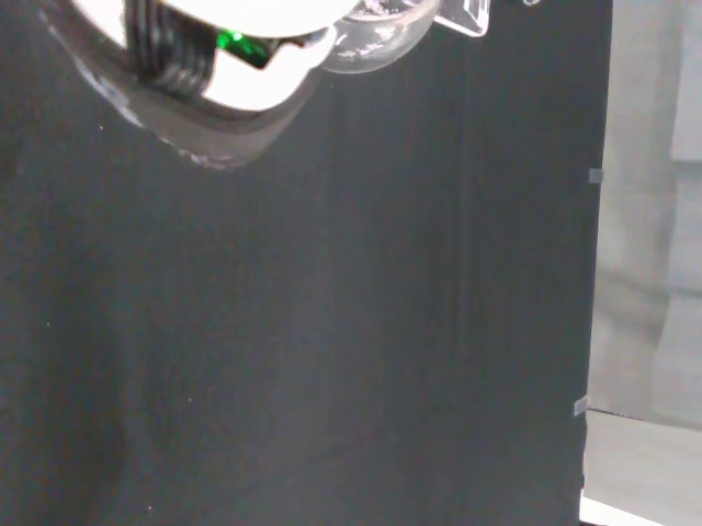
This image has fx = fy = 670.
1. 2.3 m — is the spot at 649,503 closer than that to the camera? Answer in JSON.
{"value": true}
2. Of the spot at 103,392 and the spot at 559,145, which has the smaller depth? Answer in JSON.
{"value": "spot at 103,392"}
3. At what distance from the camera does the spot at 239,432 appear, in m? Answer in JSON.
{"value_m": 0.427}
